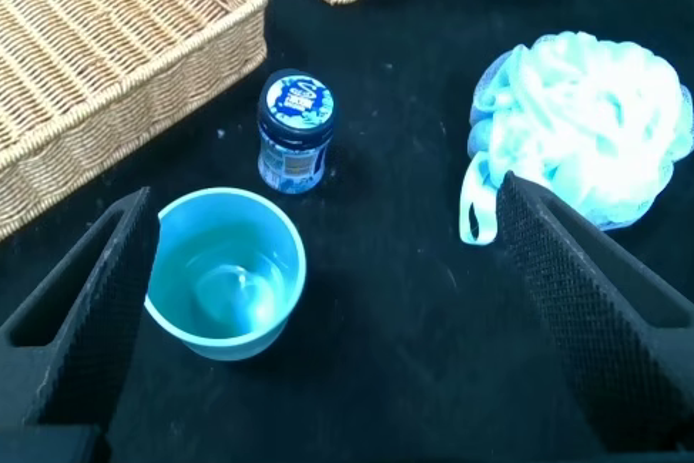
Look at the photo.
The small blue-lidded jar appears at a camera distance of 277 millimetres.
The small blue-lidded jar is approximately 45 millimetres in width.
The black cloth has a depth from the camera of 290 millimetres.
